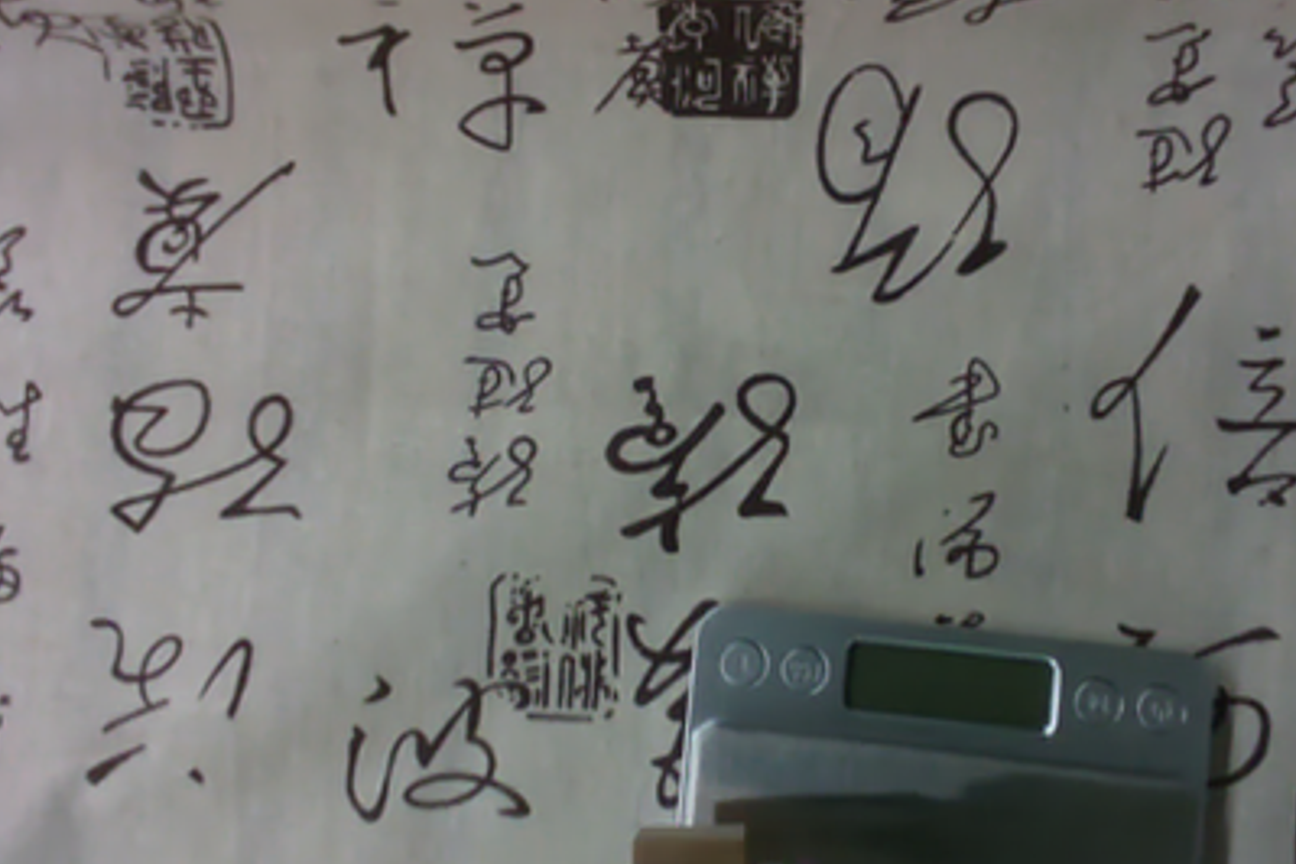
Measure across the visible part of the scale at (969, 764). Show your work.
Real span ≈ 10.1 cm
Opposite edges: (691, 766), (1201, 823)
Span in the image = √((1201 − 691)² + (823 − 766)²) = 513 px
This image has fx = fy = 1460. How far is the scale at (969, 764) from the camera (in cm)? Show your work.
Depth = focal length × real span / span in the image = 1460 × 10.1 / 513 = 28.7 cm
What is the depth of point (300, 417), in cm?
31.2
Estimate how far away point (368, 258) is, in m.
0.31
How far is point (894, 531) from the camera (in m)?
0.30
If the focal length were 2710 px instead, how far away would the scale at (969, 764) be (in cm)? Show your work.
Depth = focal length × real span / span in the image = 2710 × 10.1 / 513 = 53.4 cm
